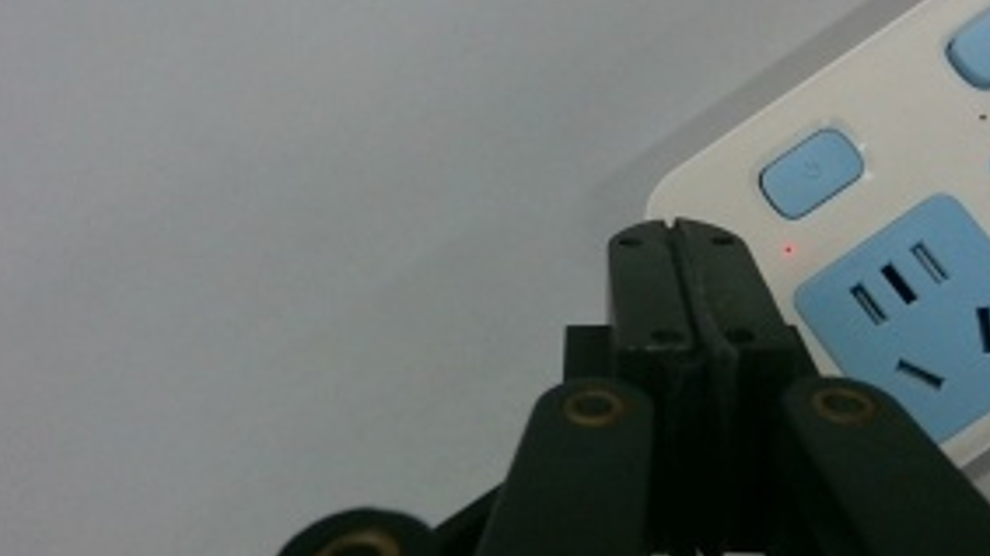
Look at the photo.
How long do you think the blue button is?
I make the blue button about 0.7 inches.

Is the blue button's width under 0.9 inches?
yes

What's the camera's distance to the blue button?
Approximately 5.5 inches.

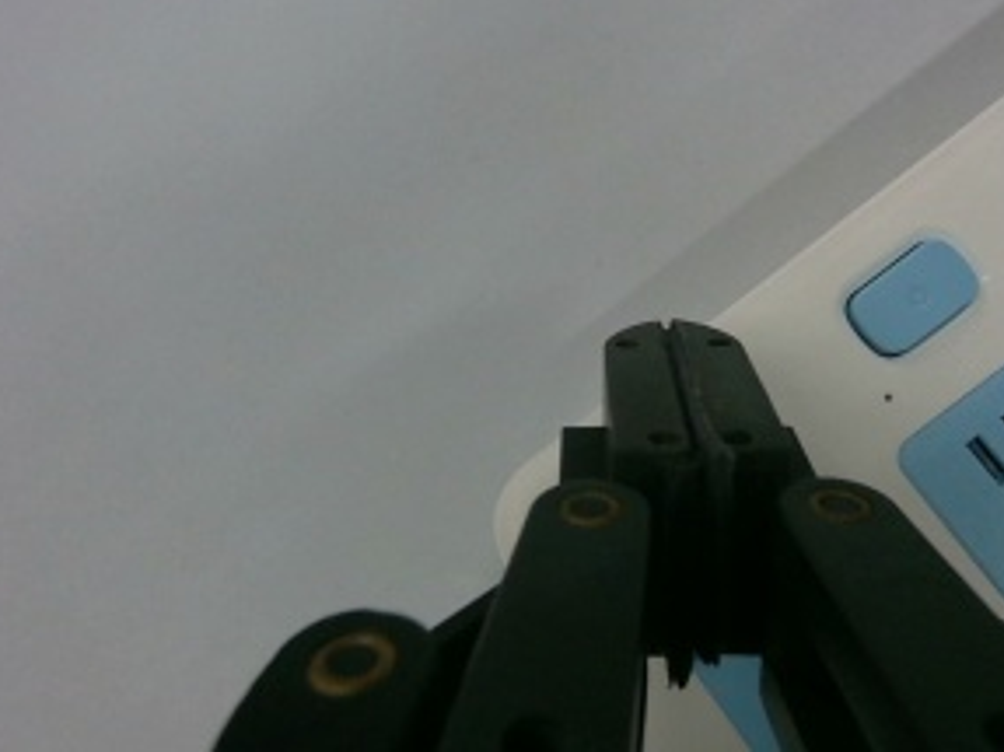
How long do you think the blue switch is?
I make the blue switch about 0.7 inches.

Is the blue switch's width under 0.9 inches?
yes

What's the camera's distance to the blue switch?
Approximately 4.4 inches.

